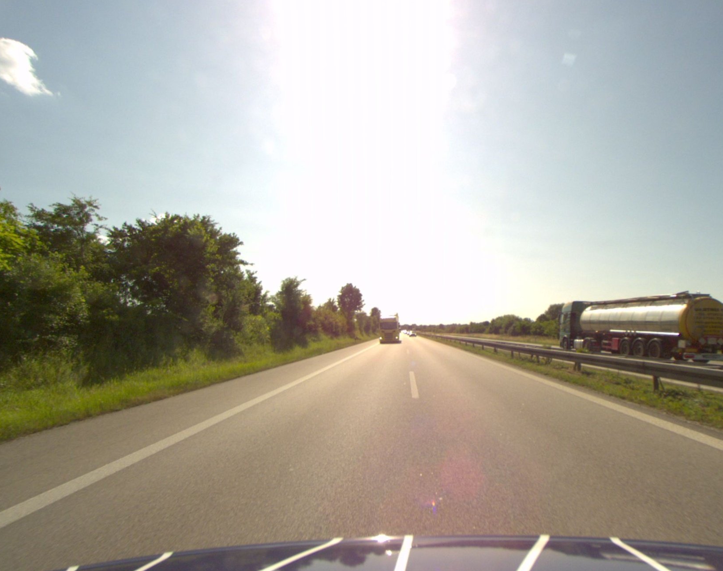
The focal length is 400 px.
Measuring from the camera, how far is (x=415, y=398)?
931 centimetres

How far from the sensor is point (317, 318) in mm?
49135

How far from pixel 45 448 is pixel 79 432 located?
3.36ft

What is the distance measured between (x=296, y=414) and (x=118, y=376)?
30.2 ft

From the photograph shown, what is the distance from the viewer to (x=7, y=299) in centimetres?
1211

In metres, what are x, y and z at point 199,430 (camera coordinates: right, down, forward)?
(-2.82, 2.58, 7.24)

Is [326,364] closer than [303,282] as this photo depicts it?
Yes

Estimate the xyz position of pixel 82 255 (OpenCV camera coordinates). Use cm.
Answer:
(-1216, -119, 1975)

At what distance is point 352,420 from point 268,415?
1.98 meters

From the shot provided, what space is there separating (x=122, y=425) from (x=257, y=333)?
1810 cm

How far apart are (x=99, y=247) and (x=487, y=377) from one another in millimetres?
19544

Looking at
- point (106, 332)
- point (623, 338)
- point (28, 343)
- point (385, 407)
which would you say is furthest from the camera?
point (623, 338)

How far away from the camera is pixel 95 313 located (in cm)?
1609

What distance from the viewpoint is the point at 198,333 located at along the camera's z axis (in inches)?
885

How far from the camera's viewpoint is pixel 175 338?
20335mm

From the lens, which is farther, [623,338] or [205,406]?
[623,338]

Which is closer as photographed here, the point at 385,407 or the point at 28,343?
the point at 385,407

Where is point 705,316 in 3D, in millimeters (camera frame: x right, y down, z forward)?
(14051, 1188, 14758)

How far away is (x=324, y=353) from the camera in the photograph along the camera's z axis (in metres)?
30.5

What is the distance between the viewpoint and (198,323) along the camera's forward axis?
2209 centimetres

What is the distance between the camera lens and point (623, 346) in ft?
67.4

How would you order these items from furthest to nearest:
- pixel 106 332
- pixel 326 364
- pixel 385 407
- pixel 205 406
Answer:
pixel 326 364, pixel 106 332, pixel 205 406, pixel 385 407

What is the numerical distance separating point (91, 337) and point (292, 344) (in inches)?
800
